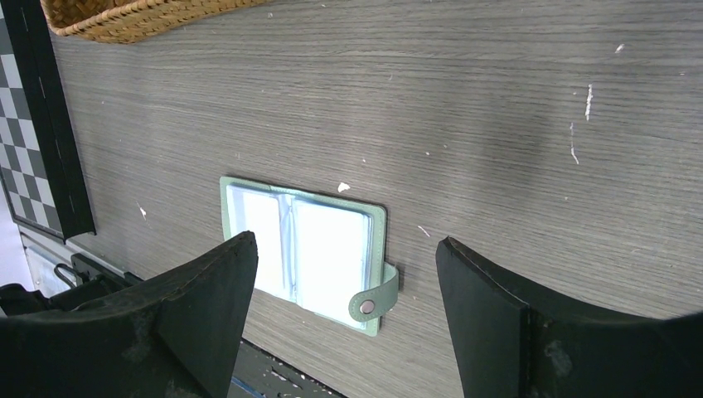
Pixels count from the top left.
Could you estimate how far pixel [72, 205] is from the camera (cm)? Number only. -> 46
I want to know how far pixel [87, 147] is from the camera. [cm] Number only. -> 44
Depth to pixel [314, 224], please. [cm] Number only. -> 27
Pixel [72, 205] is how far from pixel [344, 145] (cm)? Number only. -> 42
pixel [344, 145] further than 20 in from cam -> no
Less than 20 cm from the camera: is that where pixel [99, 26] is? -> no
